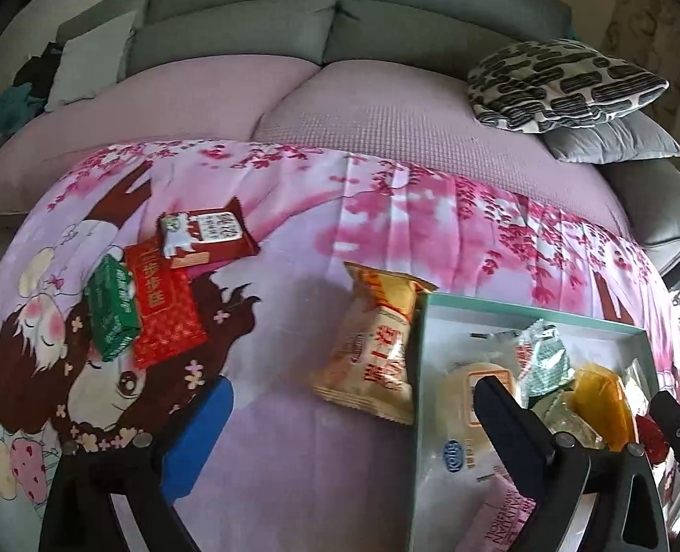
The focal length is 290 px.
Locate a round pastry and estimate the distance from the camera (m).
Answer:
[457, 403], 0.137 m

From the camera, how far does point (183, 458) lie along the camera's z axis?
0.06m

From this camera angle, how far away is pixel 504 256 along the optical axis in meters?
0.26

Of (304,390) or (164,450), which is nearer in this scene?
(164,450)

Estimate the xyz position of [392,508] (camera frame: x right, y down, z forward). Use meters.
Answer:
(0.030, 0.139, 0.133)

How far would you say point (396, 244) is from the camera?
9.80 inches

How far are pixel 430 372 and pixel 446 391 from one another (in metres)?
0.04

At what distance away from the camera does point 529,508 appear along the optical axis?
3.87 inches

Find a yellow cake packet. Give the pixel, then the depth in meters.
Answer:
(372, 349), 0.152 meters

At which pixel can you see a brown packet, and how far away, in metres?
[210, 235], 0.208 metres

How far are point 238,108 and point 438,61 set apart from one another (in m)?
0.58

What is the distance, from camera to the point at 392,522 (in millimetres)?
127

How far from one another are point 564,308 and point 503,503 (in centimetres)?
20.4

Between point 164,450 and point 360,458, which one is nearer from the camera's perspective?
point 164,450

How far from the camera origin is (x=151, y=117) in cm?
41.8

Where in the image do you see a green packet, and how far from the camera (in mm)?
(112, 316), 154 mm

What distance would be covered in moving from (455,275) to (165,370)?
240 mm

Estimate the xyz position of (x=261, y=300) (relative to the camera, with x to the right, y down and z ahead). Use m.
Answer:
(-0.057, 0.017, 0.208)

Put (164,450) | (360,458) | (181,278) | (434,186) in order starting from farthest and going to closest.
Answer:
(434,186) → (181,278) → (360,458) → (164,450)

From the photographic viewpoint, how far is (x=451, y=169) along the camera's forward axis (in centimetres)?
34.6

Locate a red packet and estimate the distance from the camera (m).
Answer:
(167, 311), 0.189 m

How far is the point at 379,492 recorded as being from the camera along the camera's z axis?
0.456 feet
